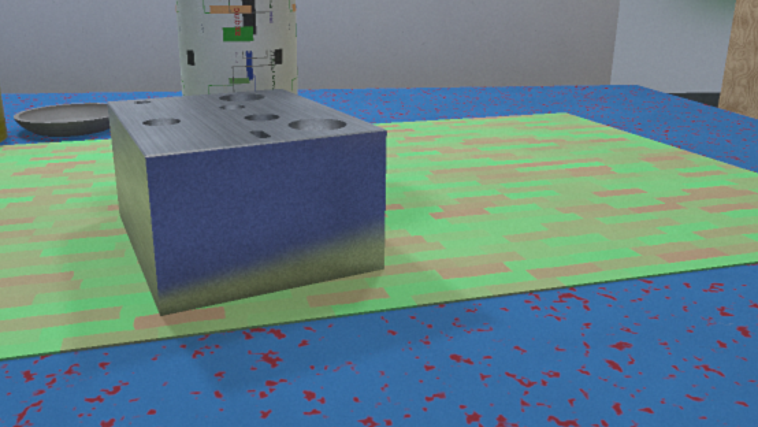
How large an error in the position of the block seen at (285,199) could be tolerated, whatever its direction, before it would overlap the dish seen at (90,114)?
0.185 metres.
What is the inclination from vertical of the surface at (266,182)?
0°.
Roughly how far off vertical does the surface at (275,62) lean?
0°.
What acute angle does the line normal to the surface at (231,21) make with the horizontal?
0°.
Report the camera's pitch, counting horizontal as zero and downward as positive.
20°.
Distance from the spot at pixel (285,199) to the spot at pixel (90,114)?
0.366 metres.
